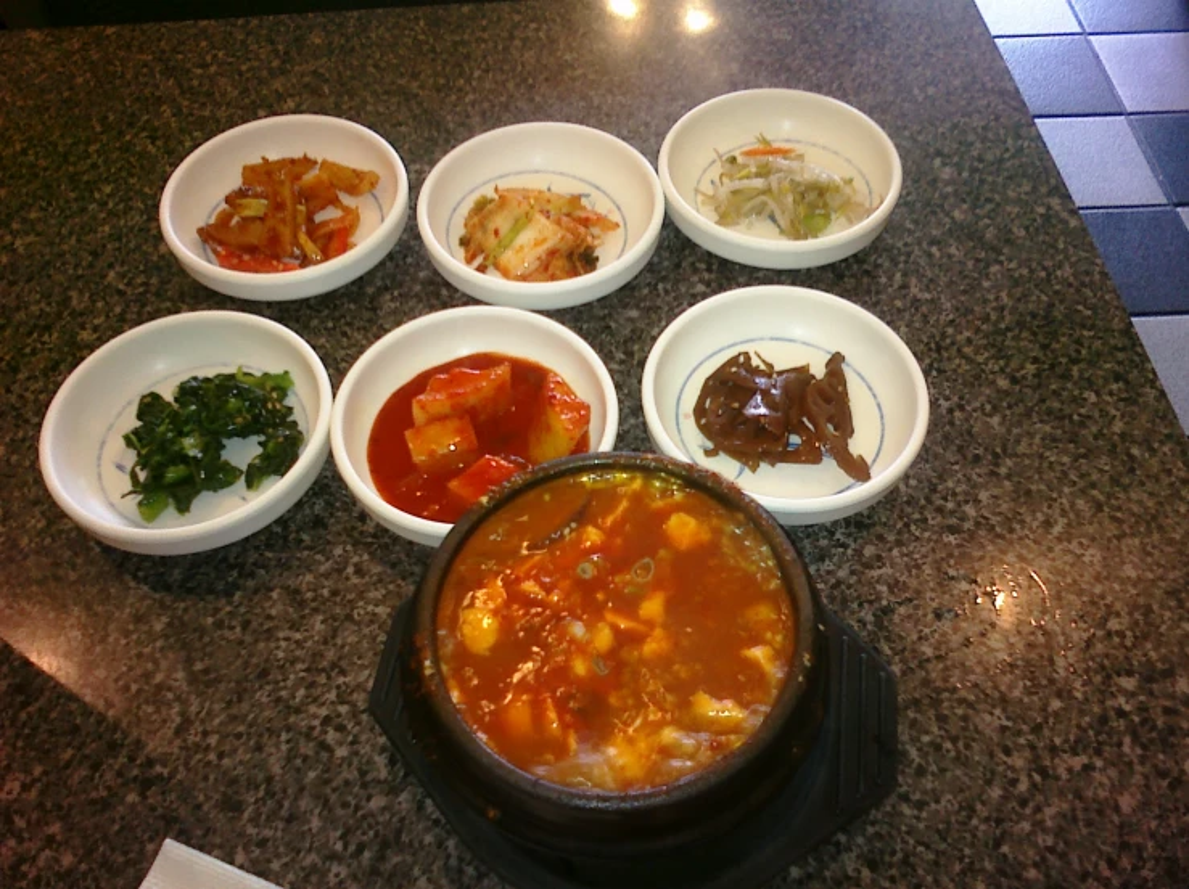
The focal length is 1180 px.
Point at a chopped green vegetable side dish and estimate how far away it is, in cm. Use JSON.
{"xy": [203, 436], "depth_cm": 46.7}
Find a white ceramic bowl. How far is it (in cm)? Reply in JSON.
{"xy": [161, 367], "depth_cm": 50.2}
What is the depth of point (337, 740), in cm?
40.8
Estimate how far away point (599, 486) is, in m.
0.390
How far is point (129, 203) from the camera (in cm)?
57.1
